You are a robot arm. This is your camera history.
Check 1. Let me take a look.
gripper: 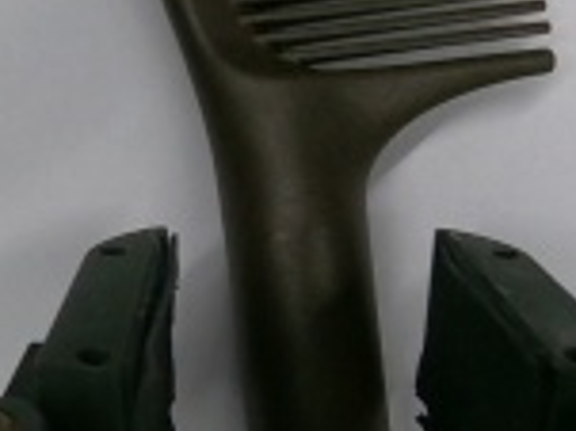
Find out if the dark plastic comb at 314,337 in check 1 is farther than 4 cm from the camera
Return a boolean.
true
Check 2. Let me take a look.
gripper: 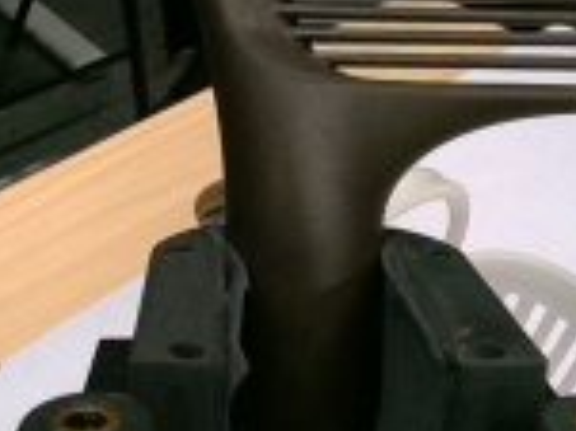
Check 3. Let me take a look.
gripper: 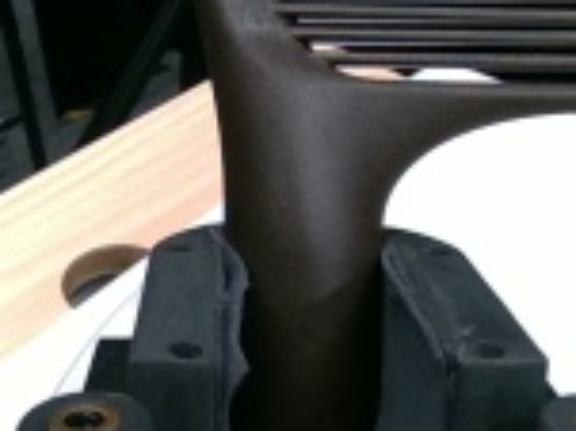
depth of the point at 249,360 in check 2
10.1 cm
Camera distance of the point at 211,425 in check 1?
11.7 cm
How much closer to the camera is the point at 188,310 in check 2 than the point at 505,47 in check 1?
2.5 cm
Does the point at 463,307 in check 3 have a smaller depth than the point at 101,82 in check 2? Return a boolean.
true
